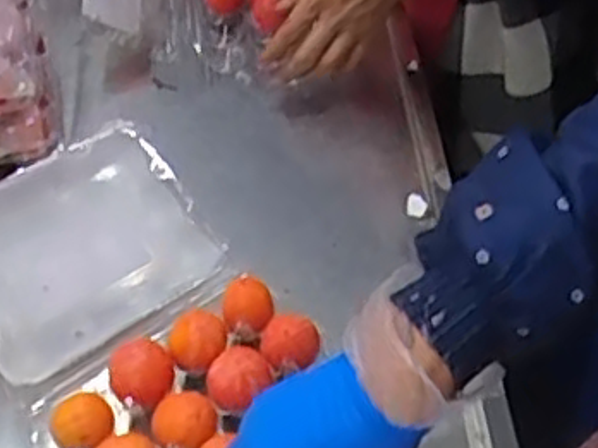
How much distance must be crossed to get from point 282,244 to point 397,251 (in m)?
0.10

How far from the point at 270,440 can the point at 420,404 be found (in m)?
0.08

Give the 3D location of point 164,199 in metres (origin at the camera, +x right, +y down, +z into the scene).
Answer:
(-0.107, -0.019, 0.759)

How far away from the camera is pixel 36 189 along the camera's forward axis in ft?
2.32

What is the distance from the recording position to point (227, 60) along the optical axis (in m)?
0.96

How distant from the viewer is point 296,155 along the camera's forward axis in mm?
872

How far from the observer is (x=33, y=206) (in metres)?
0.70

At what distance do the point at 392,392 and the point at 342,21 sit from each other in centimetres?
49.0

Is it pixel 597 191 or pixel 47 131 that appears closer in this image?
pixel 597 191

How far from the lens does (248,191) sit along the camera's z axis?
2.759 feet

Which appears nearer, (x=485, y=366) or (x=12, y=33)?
(x=485, y=366)

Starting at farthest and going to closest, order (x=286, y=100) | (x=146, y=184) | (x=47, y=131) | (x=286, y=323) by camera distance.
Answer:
1. (x=286, y=100)
2. (x=47, y=131)
3. (x=146, y=184)
4. (x=286, y=323)

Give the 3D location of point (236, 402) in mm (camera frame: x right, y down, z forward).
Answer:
(-41, 117, 627)

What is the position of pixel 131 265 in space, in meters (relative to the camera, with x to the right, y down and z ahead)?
(-0.126, 0.031, 0.721)

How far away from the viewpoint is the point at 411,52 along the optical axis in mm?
970

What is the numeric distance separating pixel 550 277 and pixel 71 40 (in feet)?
2.16

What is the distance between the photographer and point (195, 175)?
855mm

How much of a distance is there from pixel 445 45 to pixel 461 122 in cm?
8.9

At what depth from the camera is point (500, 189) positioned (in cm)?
47.5

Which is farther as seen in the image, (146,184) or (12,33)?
(12,33)

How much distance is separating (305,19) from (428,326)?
1.570 ft

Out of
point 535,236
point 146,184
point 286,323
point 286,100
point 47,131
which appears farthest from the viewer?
point 286,100

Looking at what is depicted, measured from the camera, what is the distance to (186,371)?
66.0 centimetres
